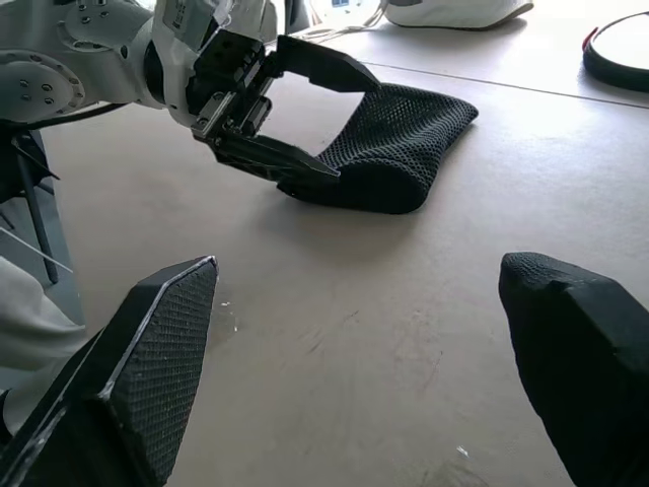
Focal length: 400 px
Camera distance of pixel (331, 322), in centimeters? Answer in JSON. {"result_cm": 19.2}
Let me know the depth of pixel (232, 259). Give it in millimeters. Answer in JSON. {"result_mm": 248}
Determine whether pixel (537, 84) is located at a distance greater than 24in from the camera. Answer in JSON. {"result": false}
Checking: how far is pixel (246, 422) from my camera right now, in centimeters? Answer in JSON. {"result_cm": 16.0}
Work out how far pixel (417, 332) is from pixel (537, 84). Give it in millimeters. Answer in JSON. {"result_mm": 294}
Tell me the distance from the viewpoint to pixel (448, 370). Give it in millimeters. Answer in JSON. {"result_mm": 159}
